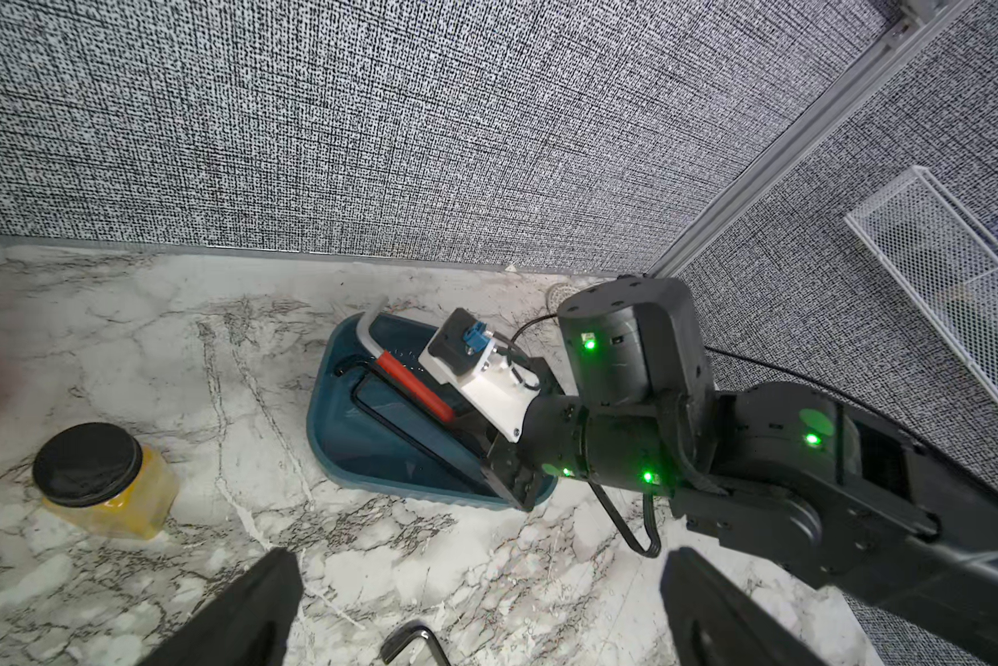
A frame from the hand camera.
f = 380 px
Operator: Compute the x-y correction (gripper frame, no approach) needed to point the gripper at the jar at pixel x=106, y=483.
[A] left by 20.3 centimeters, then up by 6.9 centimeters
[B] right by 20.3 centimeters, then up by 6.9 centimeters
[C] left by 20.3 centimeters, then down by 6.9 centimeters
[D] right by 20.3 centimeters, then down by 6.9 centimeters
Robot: C
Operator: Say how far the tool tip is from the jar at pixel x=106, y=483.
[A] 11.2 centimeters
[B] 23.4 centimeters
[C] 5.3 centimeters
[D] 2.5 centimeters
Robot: B
